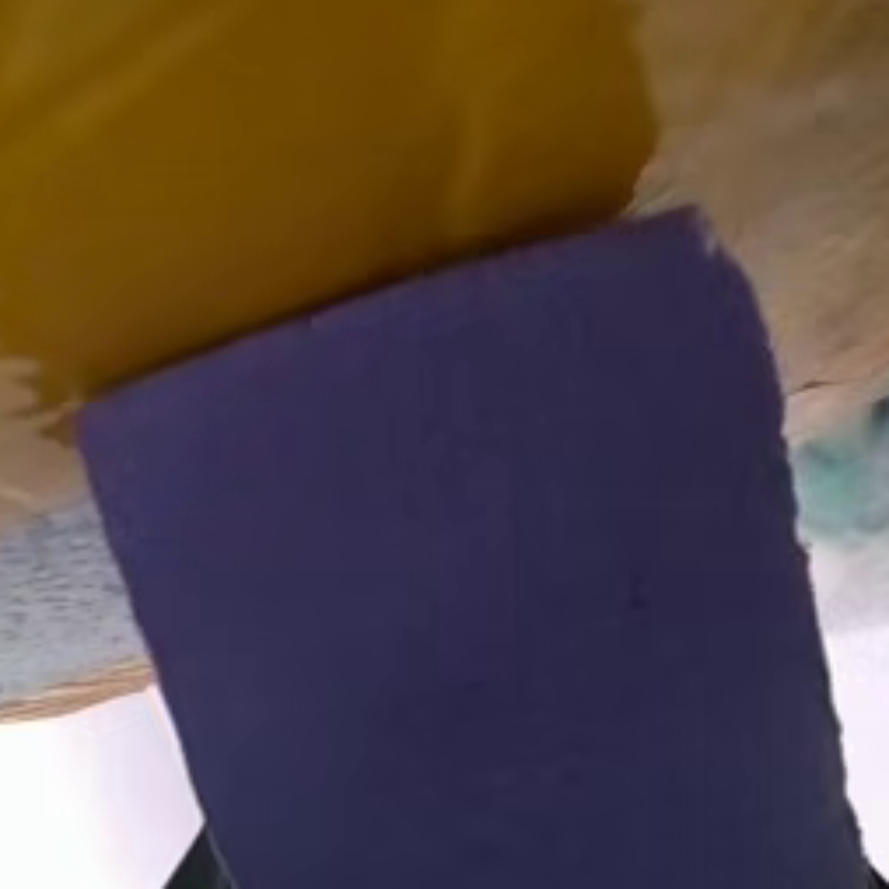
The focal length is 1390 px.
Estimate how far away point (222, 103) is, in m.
0.047
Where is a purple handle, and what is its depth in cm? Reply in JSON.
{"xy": [474, 799], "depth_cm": 5.9}
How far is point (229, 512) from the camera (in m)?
0.057
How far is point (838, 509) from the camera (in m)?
0.463
